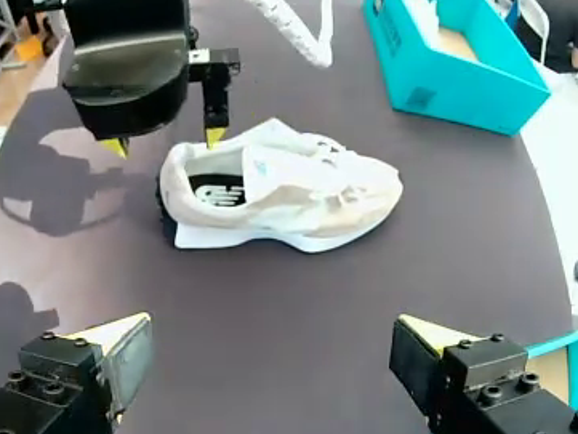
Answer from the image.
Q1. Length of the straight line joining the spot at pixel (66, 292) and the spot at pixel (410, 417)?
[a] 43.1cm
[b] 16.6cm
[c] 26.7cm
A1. [a] 43.1cm

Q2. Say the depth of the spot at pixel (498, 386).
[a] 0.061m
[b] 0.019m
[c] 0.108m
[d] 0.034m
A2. [a] 0.061m

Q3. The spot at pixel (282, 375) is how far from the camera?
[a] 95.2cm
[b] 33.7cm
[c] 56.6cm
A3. [b] 33.7cm

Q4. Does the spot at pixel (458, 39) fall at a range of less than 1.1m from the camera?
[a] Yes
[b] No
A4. [a] Yes

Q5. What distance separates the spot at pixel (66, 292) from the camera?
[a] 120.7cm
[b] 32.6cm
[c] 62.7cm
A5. [b] 32.6cm

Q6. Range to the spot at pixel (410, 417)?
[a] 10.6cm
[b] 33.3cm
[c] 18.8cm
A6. [b] 33.3cm

